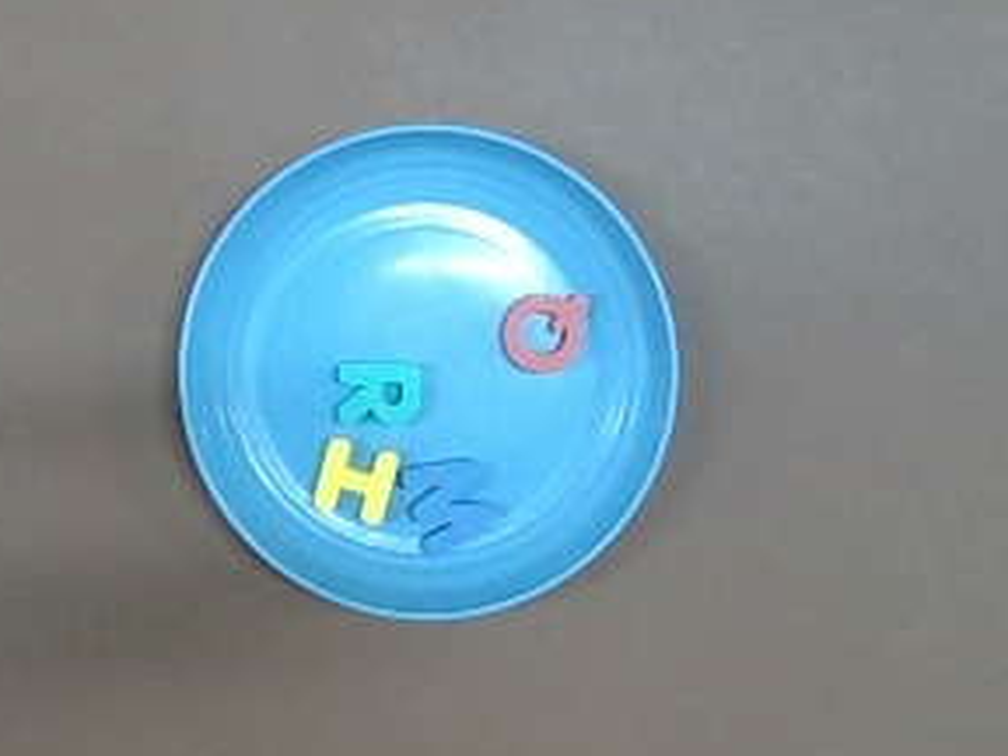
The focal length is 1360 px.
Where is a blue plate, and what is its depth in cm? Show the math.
Pixel: (428, 369)
Edges: (180, 372), (677, 372)
Size in pixels = 677 - 180 = 497 px
True size ≈ 19.8 cm
Depth = focal length × true size / size in pixels = 1360 × 19.8 / 497 = 54.2 cm
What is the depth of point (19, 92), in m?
0.558
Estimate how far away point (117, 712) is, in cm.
57.7
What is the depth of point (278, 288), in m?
0.551
